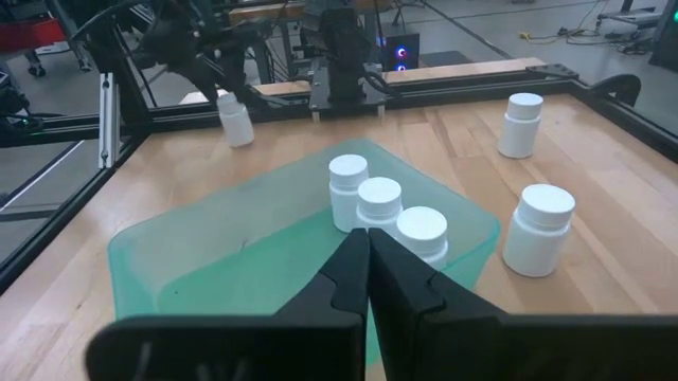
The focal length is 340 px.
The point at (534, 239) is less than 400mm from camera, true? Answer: yes
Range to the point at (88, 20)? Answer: It's about 480mm away.
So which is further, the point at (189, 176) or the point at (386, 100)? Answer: That would be the point at (386, 100).
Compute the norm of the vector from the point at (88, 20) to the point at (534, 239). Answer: 611mm
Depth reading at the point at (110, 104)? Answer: Close to 532mm.
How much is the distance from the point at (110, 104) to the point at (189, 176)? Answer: Best guess: 195mm.
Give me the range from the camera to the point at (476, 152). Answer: Close to 451mm.
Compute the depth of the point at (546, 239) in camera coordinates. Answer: 261mm.
